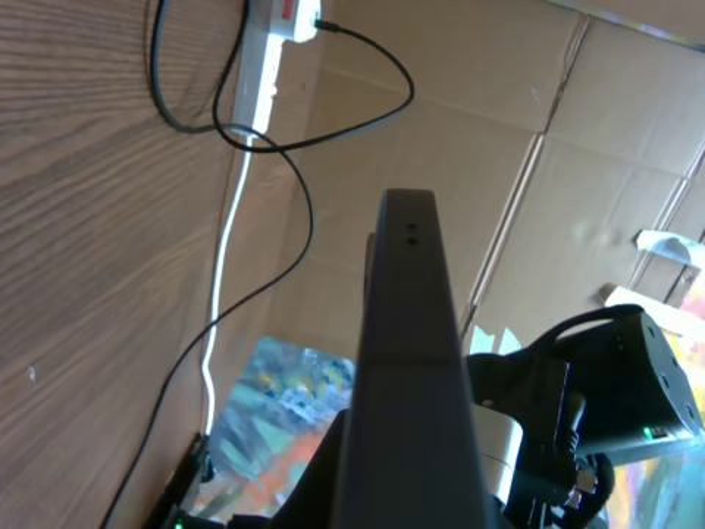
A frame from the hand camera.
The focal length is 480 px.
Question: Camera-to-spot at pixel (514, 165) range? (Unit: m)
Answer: 0.919 meters.

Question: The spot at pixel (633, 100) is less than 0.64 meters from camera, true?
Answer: No.

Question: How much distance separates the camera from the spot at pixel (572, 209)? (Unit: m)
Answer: 0.942 meters.

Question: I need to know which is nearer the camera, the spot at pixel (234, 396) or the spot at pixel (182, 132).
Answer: The spot at pixel (182, 132).

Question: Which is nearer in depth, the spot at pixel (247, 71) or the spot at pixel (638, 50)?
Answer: The spot at pixel (247, 71).

